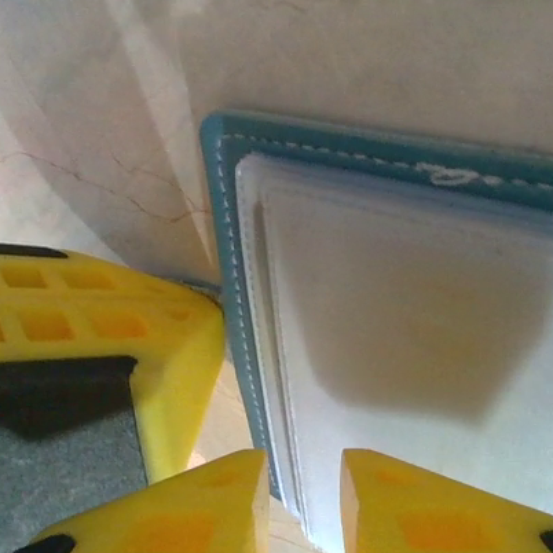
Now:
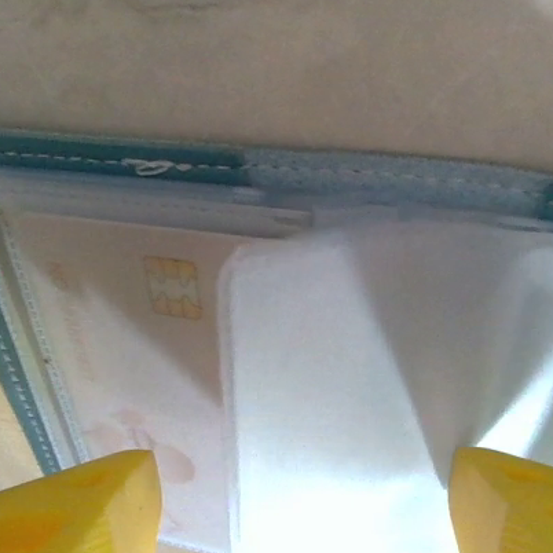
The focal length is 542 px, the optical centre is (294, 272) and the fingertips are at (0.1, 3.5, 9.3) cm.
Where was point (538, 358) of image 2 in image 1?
out of view
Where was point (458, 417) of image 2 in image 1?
out of view
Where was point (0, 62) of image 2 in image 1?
[297, 45]
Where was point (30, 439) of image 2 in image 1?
[251, 425]
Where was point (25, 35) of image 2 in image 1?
[330, 15]
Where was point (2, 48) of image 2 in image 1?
[301, 30]
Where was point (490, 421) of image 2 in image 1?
out of view
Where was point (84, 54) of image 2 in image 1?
[393, 37]
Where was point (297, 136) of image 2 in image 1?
out of view
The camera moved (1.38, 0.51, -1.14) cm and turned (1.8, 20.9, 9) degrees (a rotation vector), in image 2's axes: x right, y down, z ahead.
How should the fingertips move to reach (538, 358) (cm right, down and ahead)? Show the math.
Match in image 1: out of view, so can't triangulate
Estimated depth: about 8.7 cm
Right of the camera = (x - centre x) * depth / focal length = (538 - 294) * 8.7 / 542 = 3.9 cm
Down from the camera = (y - centre y) * depth / focal length = (358 - 272) * 8.7 / 542 = 1.4 cm
From the fingertips = (right, down, depth) - fingertips = (3.9, 1.4, 8.7) - (0.1, 3.5, 9.3) = (3.8, -2.1, -0.6) cm
Between the fingers? no
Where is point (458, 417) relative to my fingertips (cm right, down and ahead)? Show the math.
Match in image 1: out of view, so can't triangulate
Estimated depth: about 9.3 cm
Right of the camera = (x - centre x) * depth / focal length = (458 - 294) * 9.3 / 542 = 2.8 cm
Down from the camera = (y - centre y) * depth / focal length = (417 - 272) * 9.3 / 542 = 2.5 cm
From the fingertips = (right, down, depth) - fingertips = (2.8, 2.5, 9.3) - (0.1, 3.5, 9.3) = (2.7, -1.0, 0.0) cm
Between the fingers? maybe
